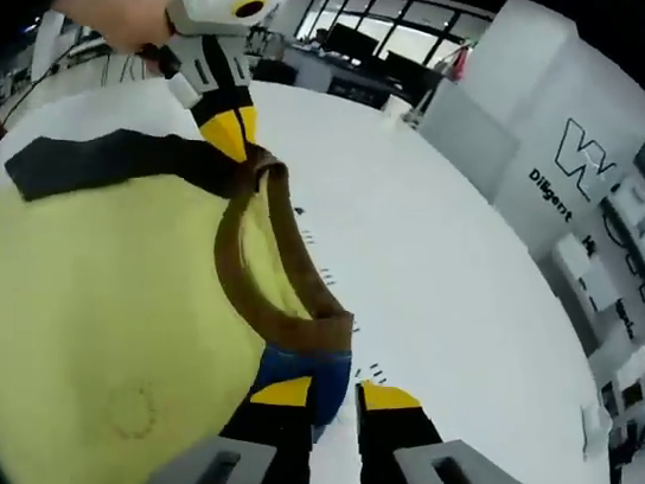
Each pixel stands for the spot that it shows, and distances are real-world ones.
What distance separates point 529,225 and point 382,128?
74.86 inches

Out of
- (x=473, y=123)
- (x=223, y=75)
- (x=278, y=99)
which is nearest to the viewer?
(x=223, y=75)

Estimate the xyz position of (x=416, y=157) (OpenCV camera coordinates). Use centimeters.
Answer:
(21.2, -19.8, 52.5)

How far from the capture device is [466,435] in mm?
134

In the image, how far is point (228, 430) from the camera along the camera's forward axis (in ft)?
0.19

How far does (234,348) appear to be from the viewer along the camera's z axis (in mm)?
127

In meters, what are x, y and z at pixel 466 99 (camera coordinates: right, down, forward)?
(0.541, -0.569, 0.739)

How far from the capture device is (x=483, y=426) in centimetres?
14.4

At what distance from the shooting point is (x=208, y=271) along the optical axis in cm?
15.5

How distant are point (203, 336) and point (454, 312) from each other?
0.23 metres

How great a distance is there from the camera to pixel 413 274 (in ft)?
0.79

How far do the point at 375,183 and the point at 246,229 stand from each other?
21.8cm

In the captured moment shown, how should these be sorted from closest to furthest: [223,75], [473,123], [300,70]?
[223,75], [473,123], [300,70]

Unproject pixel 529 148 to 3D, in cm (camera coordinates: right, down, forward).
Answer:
(172.1, -85.0, 148.1)

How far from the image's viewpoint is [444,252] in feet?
0.97

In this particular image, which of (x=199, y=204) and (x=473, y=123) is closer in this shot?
(x=199, y=204)

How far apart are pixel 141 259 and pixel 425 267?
0.861 feet

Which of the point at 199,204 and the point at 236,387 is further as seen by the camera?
the point at 199,204

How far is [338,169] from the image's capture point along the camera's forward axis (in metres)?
0.33

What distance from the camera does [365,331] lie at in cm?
17.5

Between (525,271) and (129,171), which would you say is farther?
(525,271)

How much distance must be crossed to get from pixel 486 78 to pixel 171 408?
257.9 centimetres

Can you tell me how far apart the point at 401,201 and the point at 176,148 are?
0.29 meters
